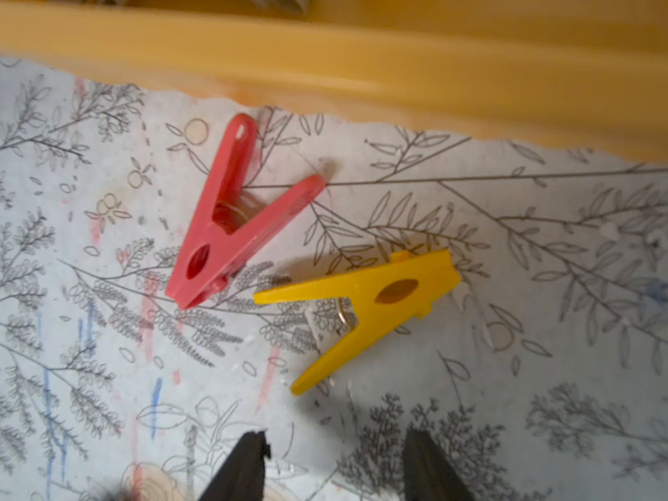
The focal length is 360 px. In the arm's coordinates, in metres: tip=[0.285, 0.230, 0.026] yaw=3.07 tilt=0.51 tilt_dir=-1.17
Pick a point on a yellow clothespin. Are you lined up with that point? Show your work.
Yellow clothespin: pixel (393, 291)
Going straight down, the gripper lands at: (347, 424)
Gap right in the picture ≈ 0.014 m
Gap up in the picture ≈ 0.040 m
Picture right, in the arm's axes = (cos(yaw), sin(yaw)) = (cos(3.07), sin(3.07)) = (-0.997, 0.072)
Picture up, in the arm's axes = (-sin(yaw), cos(yaw)) = (-0.072, -0.997)
Move = gap right · picture right + gap up · picture up = 0.014 · (-0.997, 0.072) + 0.040 · (-0.072, -0.997) = (-0.017, -0.039) m
Goal = tip + move = (0.285, 0.230) + (-0.017, -0.039) = (0.268, 0.191) m
Length of the move = √((-0.017)² + (-0.039)²) = 0.043 m
Lined up (within 0.02 m)? 0.043 ≥ 0.02, so no
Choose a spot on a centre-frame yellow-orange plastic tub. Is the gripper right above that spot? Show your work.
Centre-frame yellow-orange plastic tub: pixel (537, 6)
Going straight down, the gripper lands at: (347, 424)
Gap right in the picture ≈ 0.048 m
Gap up in the picture ≈ 0.108 m
Picture right, in the arm's axes = (cos(yaw), sin(yaw)) = (cos(3.07), sin(3.07)) = (-0.997, 0.072)
Picture up, in the arm's axes = (-sin(yaw), cos(yaw)) = (-0.072, -0.997)
Move = gap right · picture right + gap up · picture up = 0.048 · (-0.997, 0.072) + 0.108 · (-0.072, -0.997) = (-0.056, -0.104) m
Goal = tip + move = (0.285, 0.230) + (-0.056, -0.104) = (0.229, 0.126) m
Length of the move = √((-0.056)² + (-0.104)²) = 0.118 m
Lined up (within 0.02 m)? 0.118 ≥ 0.02, so no
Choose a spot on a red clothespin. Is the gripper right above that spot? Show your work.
Red clothespin: pixel (221, 245)
Going straight down, the gripper lands at: (347, 424)
Gap right in the picture ≈ -0.035 m
Gap up in the picture ≈ 0.052 m
Picture right, in the arm's axes = (cos(yaw), sin(yaw)) = (cos(3.07), sin(3.07)) = (-0.997, 0.072)
Picture up, in the arm's axes = (-sin(yaw), cos(yaw)) = (-0.072, -0.997)
Move = gap right · picture right + gap up · picture up = -0.035 · (-0.997, 0.072) + 0.052 · (-0.072, -0.997) = (0.031, -0.054) m
Goal = tip + move = (0.285, 0.230) + (0.031, -0.054) = (0.316, 0.176) m
Length of the move = √(0.031² + (-0.054)²) = 0.062 m
Lined up (within 0.02 m)? 0.062 ≥ 0.02, so no
